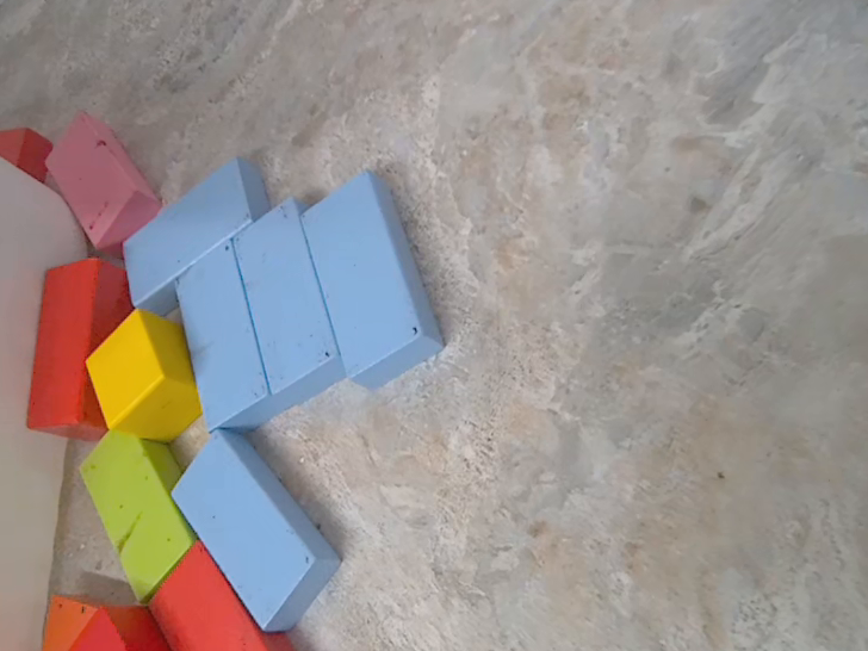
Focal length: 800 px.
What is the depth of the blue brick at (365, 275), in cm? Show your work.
Actual span: about 6.4 cm
Edges: (336, 192), (400, 372)
Span in the image = sqrt((400 - 336)^2 + (372 - 192)^2) = 191 px
Distance from the camera = focal length * actual span / span in the image = 800 * 6.4 / 191 = 26.8 cm
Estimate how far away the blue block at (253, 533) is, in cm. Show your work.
Actual span: about 6.4 cm
Edges: (195, 458), (309, 604)
Span in the image = sqrt((309 - 195)^2 + (604 - 458)^2) = 185 px
Distance from the camera = focal length * actual span / span in the image = 800 * 6.4 / 185 = 27.7 cm
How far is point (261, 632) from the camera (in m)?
0.254
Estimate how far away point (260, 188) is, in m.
0.305
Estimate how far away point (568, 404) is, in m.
0.231
